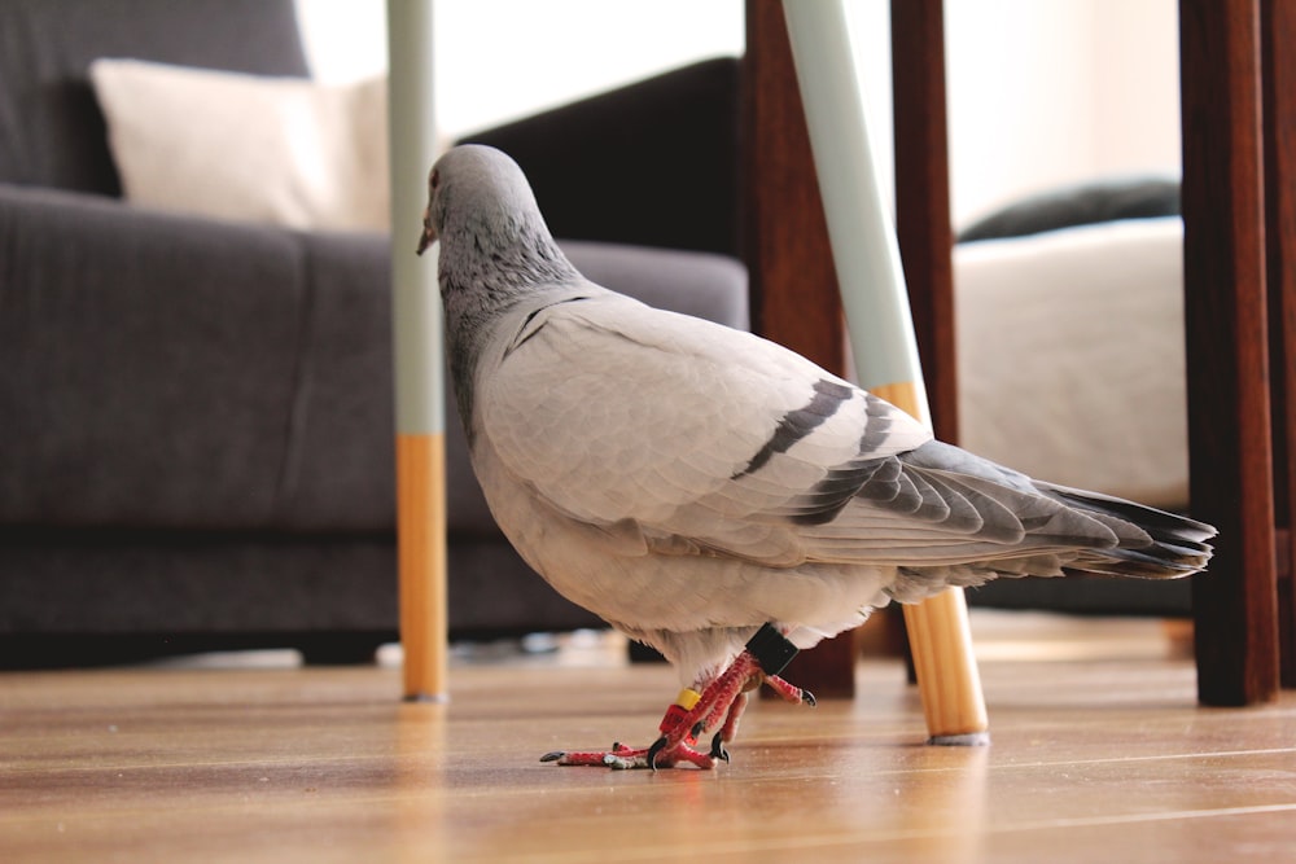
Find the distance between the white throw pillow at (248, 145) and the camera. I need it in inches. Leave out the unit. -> 116.2
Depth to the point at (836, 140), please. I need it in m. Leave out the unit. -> 1.314
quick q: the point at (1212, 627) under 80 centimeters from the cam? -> Nope
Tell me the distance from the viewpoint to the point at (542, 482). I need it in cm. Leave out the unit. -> 117.3
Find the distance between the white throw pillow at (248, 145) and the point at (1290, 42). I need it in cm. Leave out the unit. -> 158.6
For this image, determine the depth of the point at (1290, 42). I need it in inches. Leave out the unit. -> 67.9
